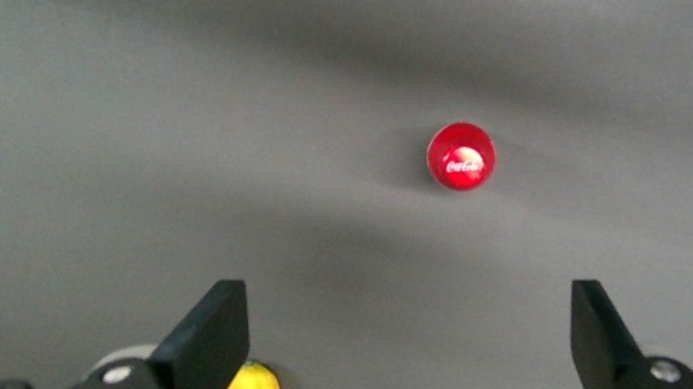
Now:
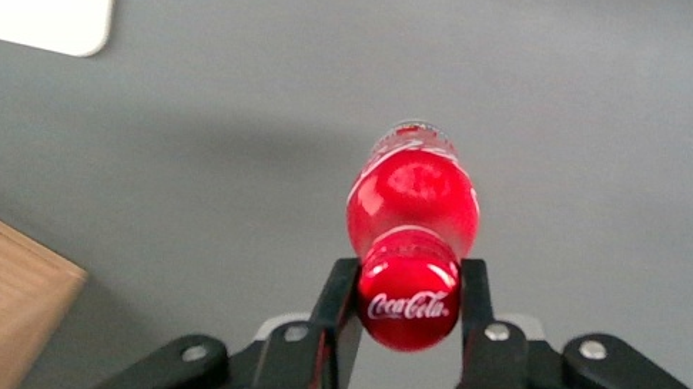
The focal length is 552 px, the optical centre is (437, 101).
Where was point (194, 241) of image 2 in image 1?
out of view
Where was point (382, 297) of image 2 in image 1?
moved
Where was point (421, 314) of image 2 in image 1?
moved
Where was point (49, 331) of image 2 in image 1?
out of view
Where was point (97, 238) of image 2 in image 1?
out of view
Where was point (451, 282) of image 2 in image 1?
moved
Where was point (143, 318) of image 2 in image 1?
out of view
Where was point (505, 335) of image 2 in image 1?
on the gripper
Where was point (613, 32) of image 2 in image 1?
hidden
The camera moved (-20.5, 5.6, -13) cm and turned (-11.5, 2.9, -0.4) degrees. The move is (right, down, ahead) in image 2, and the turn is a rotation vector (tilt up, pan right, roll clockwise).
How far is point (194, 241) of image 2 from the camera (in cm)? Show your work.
Match in image 1: out of view, so can't triangulate
Depth: about 66.9 cm
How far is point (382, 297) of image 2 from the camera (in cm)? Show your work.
Match in image 1: it moved, so can't triangulate
Depth: about 13.2 cm
